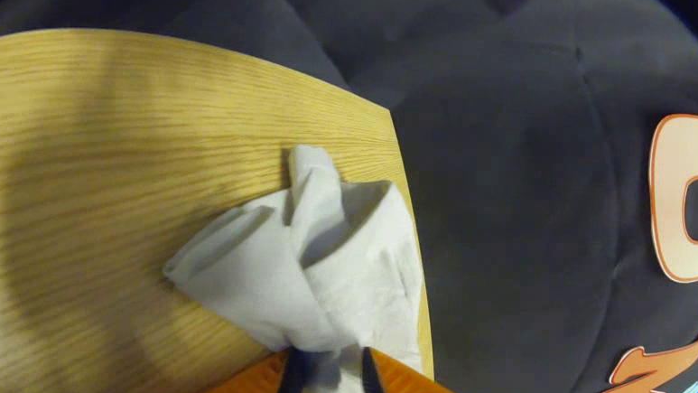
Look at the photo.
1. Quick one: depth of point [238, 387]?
78 mm
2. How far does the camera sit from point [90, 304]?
55 mm
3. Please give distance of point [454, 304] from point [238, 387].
562 mm
